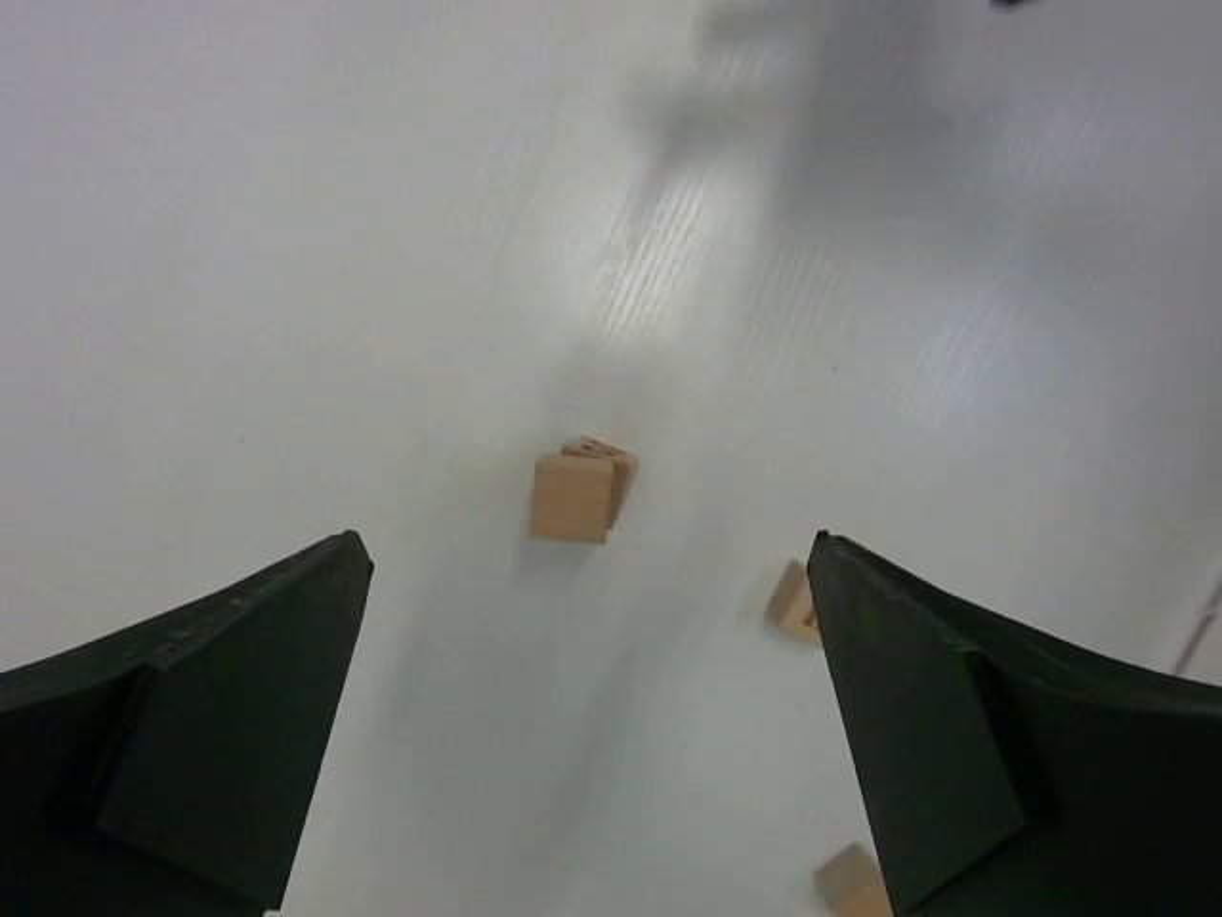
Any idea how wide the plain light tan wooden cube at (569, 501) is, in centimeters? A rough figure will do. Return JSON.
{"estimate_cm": 3}
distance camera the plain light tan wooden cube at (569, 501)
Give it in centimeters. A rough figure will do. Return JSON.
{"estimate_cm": 28}
